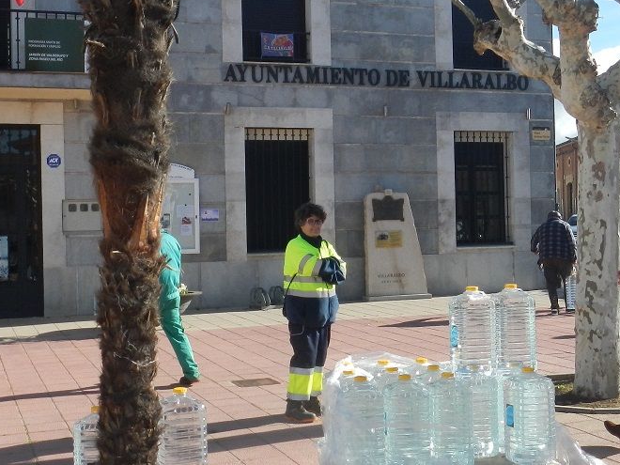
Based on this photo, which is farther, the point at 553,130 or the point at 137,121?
the point at 553,130

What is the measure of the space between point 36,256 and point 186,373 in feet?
24.2

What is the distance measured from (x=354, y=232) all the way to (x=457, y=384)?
12034 millimetres

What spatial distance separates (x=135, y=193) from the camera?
2.76 metres

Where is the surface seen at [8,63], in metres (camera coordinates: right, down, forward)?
(-4.91, -2.76, 15.23)

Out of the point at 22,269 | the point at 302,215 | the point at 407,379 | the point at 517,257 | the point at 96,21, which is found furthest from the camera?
the point at 517,257

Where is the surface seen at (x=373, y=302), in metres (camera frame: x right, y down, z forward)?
(1.14, 1.27, 16.88)

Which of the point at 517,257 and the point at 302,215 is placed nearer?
the point at 302,215

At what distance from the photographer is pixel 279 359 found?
10.8 m

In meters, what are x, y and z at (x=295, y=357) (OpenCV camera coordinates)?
(-0.12, 1.01, 7.62)

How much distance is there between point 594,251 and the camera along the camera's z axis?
8.03 m

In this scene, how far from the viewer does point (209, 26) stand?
54.0 feet

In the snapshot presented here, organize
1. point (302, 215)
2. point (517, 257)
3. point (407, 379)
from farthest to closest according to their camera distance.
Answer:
point (517, 257) > point (302, 215) > point (407, 379)

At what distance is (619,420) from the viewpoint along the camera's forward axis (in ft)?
23.8

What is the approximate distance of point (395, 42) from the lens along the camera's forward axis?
17.7 metres

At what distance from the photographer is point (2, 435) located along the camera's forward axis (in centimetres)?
719

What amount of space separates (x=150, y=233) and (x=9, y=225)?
43.5ft

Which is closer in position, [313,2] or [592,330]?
[592,330]

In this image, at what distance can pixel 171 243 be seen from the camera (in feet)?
28.1

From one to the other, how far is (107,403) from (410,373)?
302 centimetres

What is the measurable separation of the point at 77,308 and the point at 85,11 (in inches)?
521

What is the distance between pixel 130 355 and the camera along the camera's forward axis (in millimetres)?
2778

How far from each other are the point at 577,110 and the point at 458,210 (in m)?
10.4
